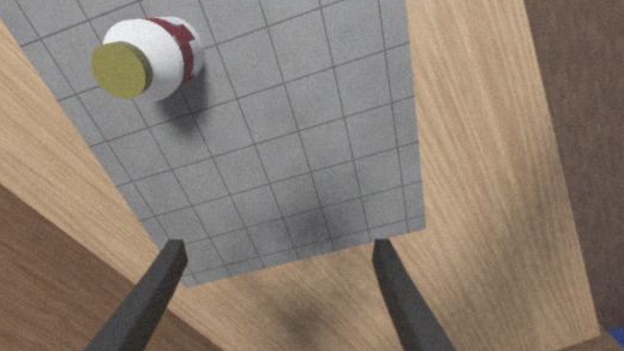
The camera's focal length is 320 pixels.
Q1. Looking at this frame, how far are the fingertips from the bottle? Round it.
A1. 15 cm.

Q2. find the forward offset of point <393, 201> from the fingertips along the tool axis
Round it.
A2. 20 cm.

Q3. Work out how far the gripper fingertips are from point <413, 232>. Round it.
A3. 29 cm.

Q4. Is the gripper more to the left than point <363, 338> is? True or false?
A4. True.

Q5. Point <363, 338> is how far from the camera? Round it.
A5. 52 cm.

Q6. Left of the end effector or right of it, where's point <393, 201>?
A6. Right.

